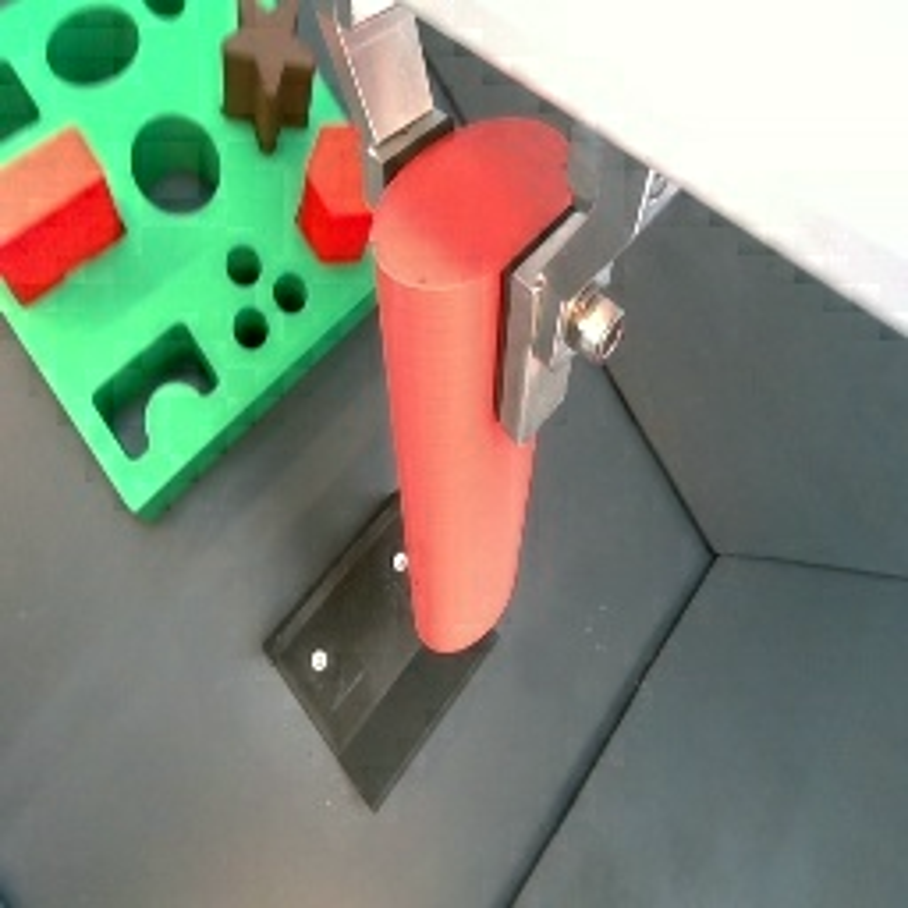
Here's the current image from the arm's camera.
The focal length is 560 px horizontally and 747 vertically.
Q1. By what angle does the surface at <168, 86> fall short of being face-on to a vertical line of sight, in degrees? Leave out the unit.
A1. 1

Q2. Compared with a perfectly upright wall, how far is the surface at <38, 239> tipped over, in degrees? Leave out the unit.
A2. 0

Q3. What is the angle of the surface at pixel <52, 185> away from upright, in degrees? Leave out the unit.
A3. 88

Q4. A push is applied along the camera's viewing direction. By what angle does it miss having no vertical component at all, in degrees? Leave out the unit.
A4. 67

